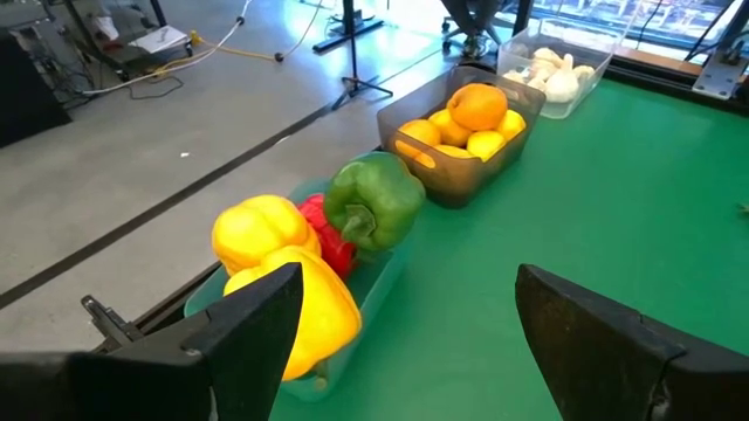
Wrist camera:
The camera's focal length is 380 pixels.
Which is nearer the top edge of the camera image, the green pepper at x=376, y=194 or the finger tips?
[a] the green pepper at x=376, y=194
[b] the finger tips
a

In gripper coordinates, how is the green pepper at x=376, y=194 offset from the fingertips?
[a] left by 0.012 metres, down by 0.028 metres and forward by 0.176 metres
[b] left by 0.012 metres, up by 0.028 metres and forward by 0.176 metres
a

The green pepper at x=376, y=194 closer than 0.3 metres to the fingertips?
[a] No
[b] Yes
b

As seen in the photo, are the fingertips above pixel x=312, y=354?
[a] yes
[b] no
a

